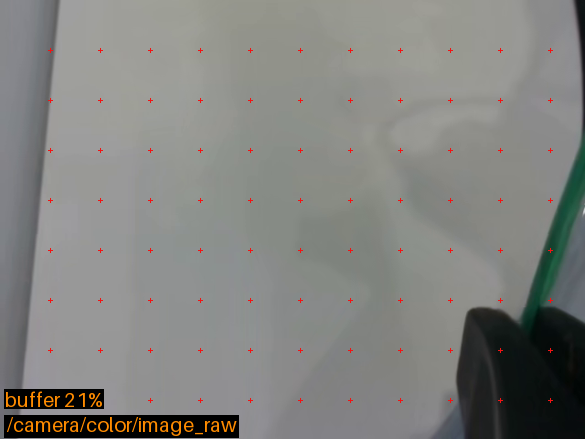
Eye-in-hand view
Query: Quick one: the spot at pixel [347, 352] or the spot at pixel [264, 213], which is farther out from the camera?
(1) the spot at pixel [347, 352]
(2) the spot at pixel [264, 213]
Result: (2) the spot at pixel [264, 213]
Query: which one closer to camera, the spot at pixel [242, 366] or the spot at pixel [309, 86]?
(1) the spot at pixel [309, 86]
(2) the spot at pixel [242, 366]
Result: (2) the spot at pixel [242, 366]
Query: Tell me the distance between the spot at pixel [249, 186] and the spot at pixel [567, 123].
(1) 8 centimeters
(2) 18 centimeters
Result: (2) 18 centimeters
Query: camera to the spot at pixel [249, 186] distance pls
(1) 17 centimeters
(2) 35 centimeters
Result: (2) 35 centimeters
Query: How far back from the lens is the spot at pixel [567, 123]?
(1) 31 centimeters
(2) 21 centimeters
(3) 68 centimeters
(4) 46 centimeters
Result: (1) 31 centimeters
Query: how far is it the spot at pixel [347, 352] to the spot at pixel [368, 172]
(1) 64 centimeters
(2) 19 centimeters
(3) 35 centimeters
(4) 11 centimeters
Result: (4) 11 centimeters
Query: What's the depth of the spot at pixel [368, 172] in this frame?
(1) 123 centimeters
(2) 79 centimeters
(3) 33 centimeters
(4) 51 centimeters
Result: (3) 33 centimeters
